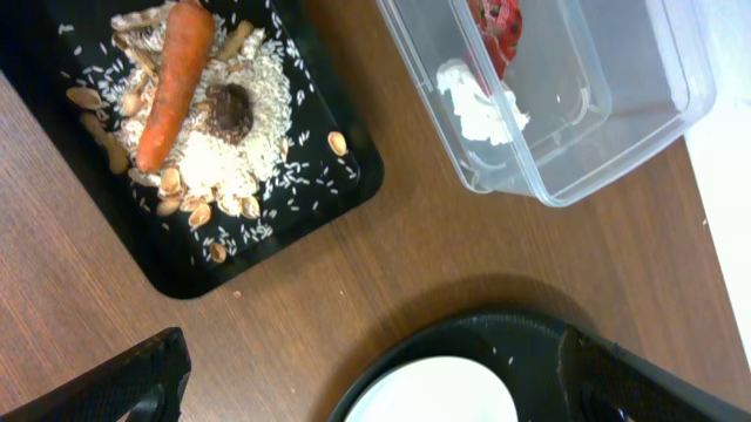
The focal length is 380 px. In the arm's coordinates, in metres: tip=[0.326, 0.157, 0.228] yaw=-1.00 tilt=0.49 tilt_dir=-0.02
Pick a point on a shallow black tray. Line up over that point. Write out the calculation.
Shallow black tray: pixel (168, 251)
Going straight down, the gripper lands at: (297, 238)
Error right in the picture: about -0.097 m
Error up in the picture: about -0.009 m
Picture right, in the arm's axes = (cos(yaw), sin(yaw)) = (cos(-1.00), sin(-1.00)) = (0.540, -0.841)
Picture up, in the arm's axes = (-sin(yaw), cos(yaw)) = (0.841, 0.540)
Move = error right * picture right + error up * picture up = -0.097 * (0.540, -0.841) + (-0.009) * (0.841, 0.540) = (-0.060, 0.077) m
New position = tip + move = (0.326, 0.157) + (-0.060, 0.077) = (0.266, 0.234) m
Length of the move = sqrt((-0.060)^2 + 0.077^2) = 0.098 m
Lined up to begin with (within 0.02 m)? 0.098 >= 0.02, so no
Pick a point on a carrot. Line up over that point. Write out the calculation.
Carrot: pixel (189, 35)
Going straight down, the gripper lands at: (297, 238)
Error right in the picture: about -0.075 m
Error up in the picture: about 0.144 m
Picture right, in the arm's axes = (cos(yaw), sin(yaw)) = (cos(-1.00), sin(-1.00)) = (0.540, -0.841)
Picture up, in the arm's axes = (-sin(yaw), cos(yaw)) = (0.841, 0.540)
Move = error right * picture right + error up * picture up = -0.075 * (0.540, -0.841) + 0.144 * (0.841, 0.540) = (0.081, 0.141) m
New position = tip + move = (0.326, 0.157) + (0.081, 0.141) = (0.407, 0.298) m
Length of the move = sqrt(0.081^2 + 0.141^2) = 0.163 m
Lined up to begin with (within 0.02 m)? 0.163 >= 0.02, so no
